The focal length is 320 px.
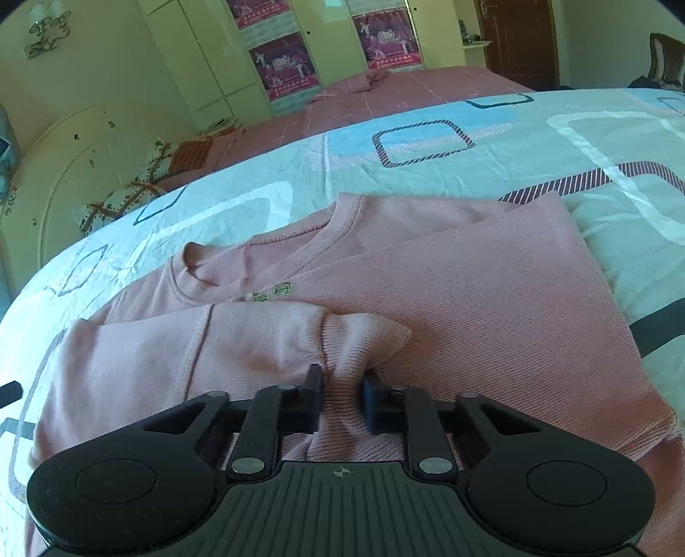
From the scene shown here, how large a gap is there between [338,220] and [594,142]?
0.981 ft

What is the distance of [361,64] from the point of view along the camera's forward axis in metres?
1.772

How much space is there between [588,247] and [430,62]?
7.545 ft

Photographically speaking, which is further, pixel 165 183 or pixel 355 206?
pixel 165 183

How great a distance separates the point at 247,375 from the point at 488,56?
3.055 metres

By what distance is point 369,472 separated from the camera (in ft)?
0.185

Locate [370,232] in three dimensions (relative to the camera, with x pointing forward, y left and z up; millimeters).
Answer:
(233, -21, 47)

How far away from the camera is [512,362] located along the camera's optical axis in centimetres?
14.0

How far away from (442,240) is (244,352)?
147mm

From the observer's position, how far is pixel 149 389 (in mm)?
190

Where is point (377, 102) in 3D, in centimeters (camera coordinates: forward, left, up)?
(115.5, -14.9, 81.3)

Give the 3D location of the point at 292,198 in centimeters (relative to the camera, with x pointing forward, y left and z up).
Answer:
(31.3, 5.1, 10.1)

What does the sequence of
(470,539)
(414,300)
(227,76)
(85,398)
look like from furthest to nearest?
(227,76)
(85,398)
(414,300)
(470,539)

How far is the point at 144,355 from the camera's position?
0.215m

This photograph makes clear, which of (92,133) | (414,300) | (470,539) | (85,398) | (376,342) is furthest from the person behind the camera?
(92,133)

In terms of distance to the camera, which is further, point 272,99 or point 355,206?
point 272,99

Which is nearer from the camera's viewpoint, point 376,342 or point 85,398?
point 376,342

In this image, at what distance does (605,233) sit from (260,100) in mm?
2368

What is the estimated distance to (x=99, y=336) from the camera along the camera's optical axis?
0.872 ft

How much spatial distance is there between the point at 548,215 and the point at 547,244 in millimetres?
29

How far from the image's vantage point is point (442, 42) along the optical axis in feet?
5.325

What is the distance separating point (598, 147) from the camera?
0.229 m

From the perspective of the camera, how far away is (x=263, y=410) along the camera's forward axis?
0.080 metres
